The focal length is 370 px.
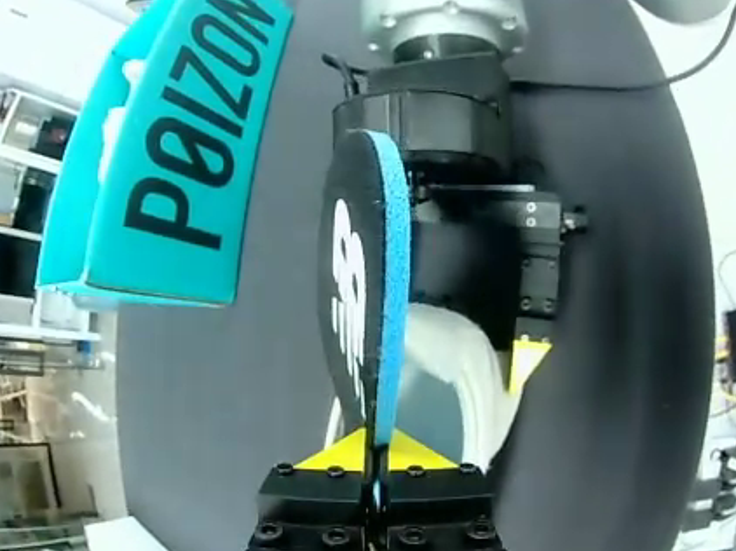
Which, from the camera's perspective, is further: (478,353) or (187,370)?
(187,370)

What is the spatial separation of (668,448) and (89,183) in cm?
70.0

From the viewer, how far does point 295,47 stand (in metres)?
0.38

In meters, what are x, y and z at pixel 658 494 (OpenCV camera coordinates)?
(0.185, 0.138, 0.148)

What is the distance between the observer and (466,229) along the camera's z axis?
0.805 feet

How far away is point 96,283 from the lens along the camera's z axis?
223 millimetres

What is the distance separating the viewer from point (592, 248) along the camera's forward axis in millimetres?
202

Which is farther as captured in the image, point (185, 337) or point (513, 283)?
point (185, 337)

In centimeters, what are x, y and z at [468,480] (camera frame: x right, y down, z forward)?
(2.5, 5.1, 7.9)

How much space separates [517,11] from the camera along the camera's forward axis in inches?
5.63

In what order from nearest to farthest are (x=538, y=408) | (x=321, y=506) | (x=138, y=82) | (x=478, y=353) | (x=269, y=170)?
(x=321, y=506) → (x=478, y=353) → (x=538, y=408) → (x=138, y=82) → (x=269, y=170)

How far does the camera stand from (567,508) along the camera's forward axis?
0.18m

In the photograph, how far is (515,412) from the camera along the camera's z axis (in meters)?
0.20

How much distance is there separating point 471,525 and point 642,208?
0.725ft

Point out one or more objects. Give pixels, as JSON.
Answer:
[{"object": "insole", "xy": [361, 285]}]

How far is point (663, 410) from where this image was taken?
16.0 cm

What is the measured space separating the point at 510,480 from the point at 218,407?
0.28 metres

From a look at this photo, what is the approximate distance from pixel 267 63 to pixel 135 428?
52.5cm
